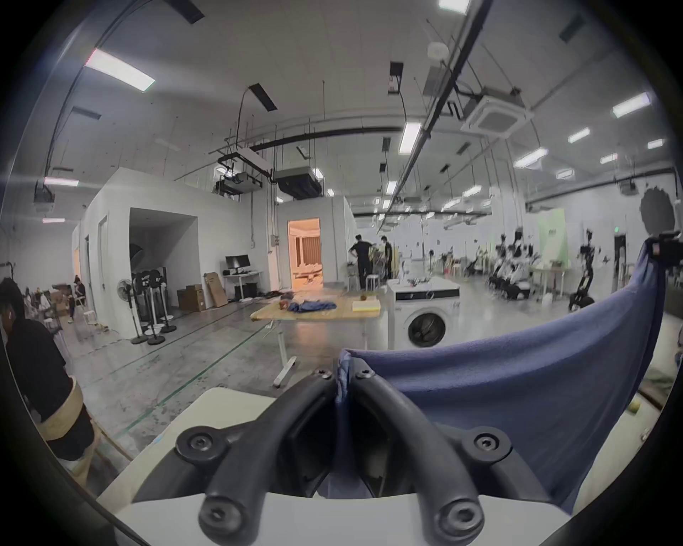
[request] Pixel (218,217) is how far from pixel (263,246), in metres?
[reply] Approximately 1.697 m.
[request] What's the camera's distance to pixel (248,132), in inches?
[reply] Approximately 192.9 in.
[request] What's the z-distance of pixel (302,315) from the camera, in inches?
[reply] Approximately 58.3 in.
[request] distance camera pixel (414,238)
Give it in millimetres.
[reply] Approximately 7442 mm.
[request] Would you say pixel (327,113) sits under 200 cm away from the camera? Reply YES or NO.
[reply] NO.
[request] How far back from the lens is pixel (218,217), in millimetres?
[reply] Approximately 4818 mm.
